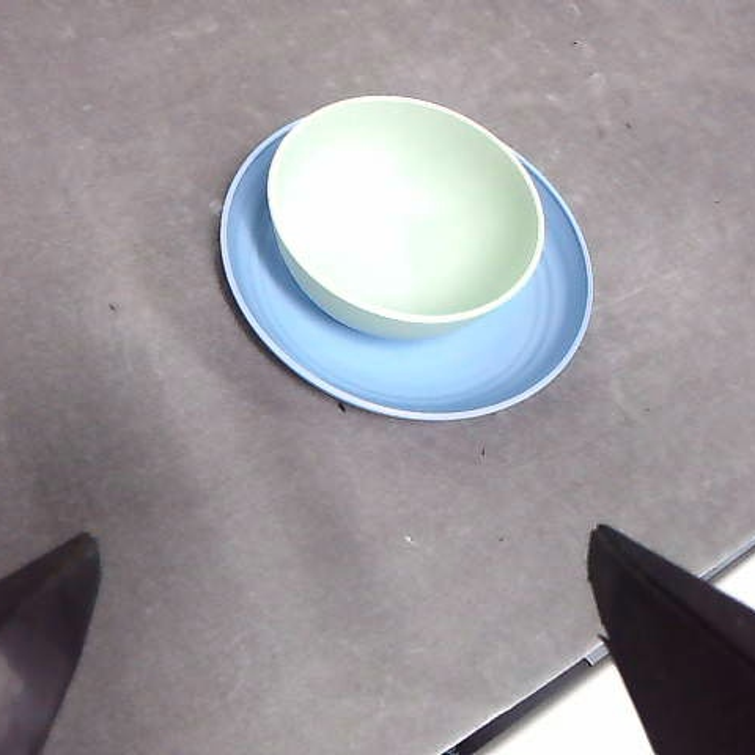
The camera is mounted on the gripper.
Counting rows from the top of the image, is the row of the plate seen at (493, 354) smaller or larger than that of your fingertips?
smaller
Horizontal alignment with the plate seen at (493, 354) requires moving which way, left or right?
right
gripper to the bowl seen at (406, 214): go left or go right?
right
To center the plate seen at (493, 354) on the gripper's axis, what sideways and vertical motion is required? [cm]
7.6 cm right, 4.9 cm down
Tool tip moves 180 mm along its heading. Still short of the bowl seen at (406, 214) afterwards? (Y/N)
Y
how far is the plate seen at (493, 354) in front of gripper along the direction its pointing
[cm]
about 25.1 cm
